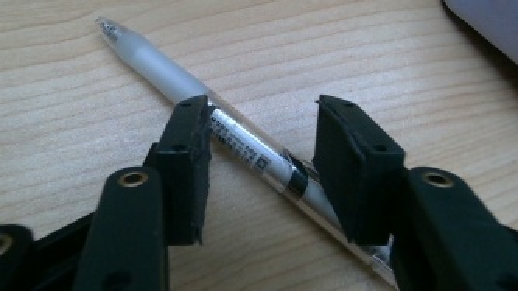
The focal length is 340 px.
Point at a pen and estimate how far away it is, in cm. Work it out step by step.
Position in the image: (288, 173)
Opposite edges: (241, 157), (262, 132)
Apparent span = √((262 − 241)² + (157 − 132)²) = 33 px
True span ≈ 1.1 cm
Depth = focal length × true span ÷ apparent span = 340 × 1.1 ÷ 33 = 11.3 cm
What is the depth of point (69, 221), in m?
0.10
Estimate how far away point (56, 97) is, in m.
0.12
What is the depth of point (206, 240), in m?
0.10
